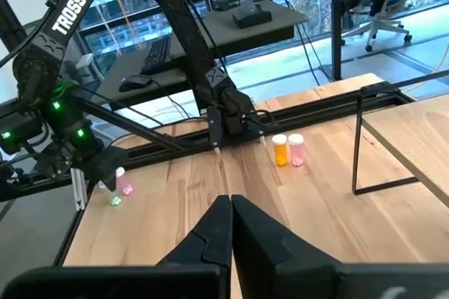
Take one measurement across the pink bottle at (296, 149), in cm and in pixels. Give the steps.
Actual size ≈ 6.2 cm
Endpoints: (295, 133), (298, 165)
Size in the image = √((298 − 295)² + (165 − 133)²) = 32 px
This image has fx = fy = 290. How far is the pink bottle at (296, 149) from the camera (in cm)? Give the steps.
Depth = focal length × actual size ÷ size in the image = 290 × 6.2 ÷ 32 = 56.2 cm
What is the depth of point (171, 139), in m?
0.665
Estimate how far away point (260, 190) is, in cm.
52.5
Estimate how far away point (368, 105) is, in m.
0.634
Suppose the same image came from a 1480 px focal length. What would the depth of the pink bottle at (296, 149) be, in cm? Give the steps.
Depth = focal length × actual size ÷ size in the image = 1480 × 6.2 ÷ 32 = 286.8 cm
